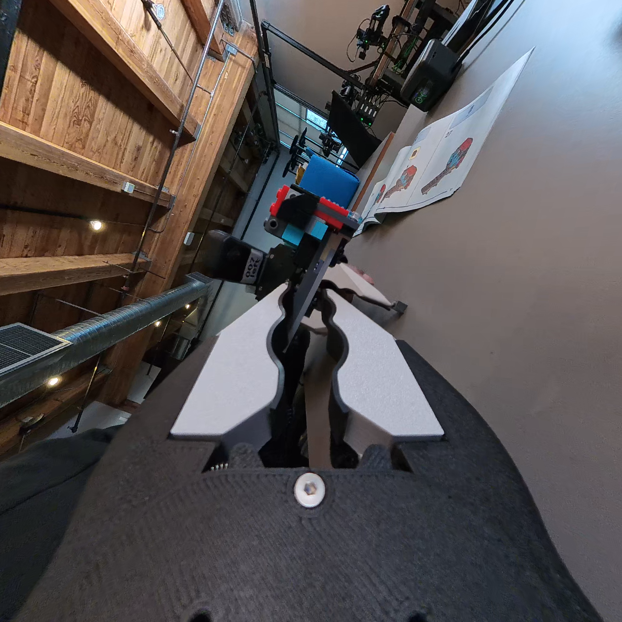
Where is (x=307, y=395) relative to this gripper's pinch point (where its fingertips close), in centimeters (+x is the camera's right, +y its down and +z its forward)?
(-0.4, 13.8, 22.8)

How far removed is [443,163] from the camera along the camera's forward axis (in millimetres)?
289

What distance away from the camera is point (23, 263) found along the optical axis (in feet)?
8.93

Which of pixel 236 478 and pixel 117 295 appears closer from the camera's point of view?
pixel 236 478

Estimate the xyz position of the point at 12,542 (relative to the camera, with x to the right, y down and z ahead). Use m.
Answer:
(-0.230, 0.178, 0.201)

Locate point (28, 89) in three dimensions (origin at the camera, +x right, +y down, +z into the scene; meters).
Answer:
(-2.371, -1.859, 2.194)

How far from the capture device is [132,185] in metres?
3.31

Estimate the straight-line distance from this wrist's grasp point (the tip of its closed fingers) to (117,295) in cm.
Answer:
559.1

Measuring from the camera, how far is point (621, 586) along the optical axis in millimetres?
65

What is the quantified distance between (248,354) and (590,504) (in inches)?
4.35

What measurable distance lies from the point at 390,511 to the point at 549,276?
12.8 cm

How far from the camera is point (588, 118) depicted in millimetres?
137

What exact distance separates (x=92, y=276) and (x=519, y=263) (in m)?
4.51

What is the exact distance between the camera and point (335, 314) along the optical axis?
0.11 meters

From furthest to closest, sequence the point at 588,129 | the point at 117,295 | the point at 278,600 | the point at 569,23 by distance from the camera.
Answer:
the point at 117,295
the point at 569,23
the point at 588,129
the point at 278,600

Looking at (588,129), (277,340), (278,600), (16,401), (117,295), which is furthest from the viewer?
(117,295)

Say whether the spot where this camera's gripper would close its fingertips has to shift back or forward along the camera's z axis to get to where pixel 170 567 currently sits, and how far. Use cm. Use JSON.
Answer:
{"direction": "back", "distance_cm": 11.2}

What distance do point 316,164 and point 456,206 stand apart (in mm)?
1203

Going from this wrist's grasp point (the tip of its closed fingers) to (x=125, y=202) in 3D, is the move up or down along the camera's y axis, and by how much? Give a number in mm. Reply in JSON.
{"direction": "up", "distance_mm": 1598}

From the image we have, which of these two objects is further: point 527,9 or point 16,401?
point 16,401

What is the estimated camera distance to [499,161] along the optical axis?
0.19 metres

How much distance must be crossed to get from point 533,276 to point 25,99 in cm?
370.0

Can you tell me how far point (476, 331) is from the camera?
0.470 ft

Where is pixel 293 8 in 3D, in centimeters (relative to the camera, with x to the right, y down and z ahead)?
(-22.4, -376.0, 324.8)

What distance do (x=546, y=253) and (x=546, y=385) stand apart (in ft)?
0.21

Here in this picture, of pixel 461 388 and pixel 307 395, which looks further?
pixel 307 395

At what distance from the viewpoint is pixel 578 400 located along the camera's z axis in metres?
0.09
